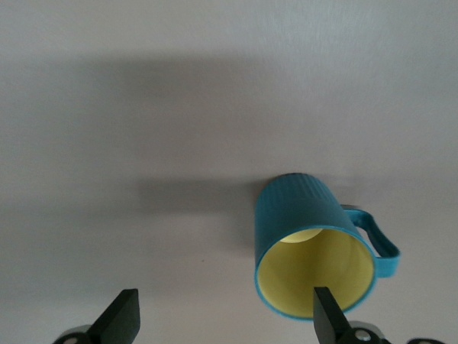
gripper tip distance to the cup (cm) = 14.0
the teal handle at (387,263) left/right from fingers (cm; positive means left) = -11.4
